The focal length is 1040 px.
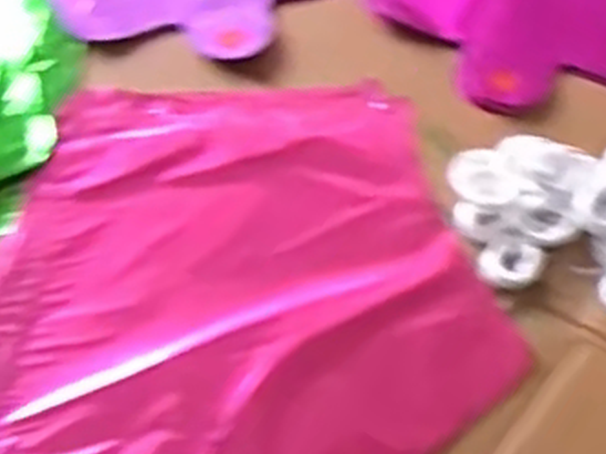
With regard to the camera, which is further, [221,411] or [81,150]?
[81,150]

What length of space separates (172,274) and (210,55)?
125 millimetres

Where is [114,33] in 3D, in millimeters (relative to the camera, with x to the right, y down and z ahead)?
(-102, -105, 569)

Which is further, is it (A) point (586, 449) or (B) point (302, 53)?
(B) point (302, 53)

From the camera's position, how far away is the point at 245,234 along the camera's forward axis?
51.2cm

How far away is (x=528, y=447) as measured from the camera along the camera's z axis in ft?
1.520

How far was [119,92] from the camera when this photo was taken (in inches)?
21.82

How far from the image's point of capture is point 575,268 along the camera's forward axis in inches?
19.50

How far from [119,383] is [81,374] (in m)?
0.018

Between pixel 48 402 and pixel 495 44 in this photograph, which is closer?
pixel 48 402

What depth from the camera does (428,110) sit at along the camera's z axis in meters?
0.544

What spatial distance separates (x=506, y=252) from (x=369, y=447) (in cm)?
11.4

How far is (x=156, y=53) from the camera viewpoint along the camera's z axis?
56.4cm

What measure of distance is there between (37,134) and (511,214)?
0.242 m

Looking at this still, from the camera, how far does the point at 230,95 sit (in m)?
0.551

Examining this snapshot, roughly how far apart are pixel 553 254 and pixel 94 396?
8.87 inches

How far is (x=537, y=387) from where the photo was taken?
0.473 metres

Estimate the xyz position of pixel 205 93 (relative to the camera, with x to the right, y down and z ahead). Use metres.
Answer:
(-0.051, -0.070, 0.552)

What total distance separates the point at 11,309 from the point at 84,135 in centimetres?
9.9

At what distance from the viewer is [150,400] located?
1.560 ft

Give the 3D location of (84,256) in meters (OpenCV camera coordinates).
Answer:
(-0.105, 0.014, 0.513)
